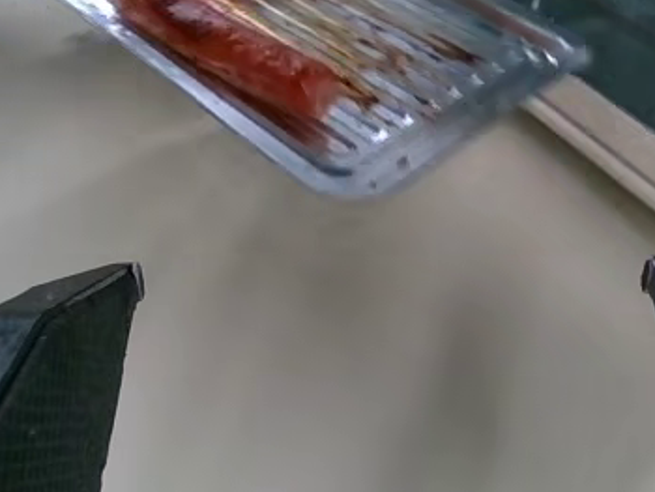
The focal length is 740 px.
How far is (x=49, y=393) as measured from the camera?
7.4cm

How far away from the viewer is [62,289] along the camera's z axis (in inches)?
3.49

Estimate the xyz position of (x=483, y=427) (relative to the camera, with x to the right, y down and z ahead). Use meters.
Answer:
(0.051, 0.059, 0.241)

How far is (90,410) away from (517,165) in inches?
12.30

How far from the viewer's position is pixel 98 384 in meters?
0.088

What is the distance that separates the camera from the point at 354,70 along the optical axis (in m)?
0.238

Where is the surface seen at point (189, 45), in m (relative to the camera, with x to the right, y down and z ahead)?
(-0.043, -0.063, 0.231)

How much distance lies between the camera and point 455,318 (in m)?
0.279

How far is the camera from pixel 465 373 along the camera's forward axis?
259 millimetres

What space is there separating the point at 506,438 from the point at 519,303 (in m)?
0.067

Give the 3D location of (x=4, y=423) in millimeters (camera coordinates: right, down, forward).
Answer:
(-28, 15, 66)

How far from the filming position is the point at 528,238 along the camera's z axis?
0.322 metres

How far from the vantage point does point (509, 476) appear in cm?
22.8

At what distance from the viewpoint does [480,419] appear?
24.4 cm
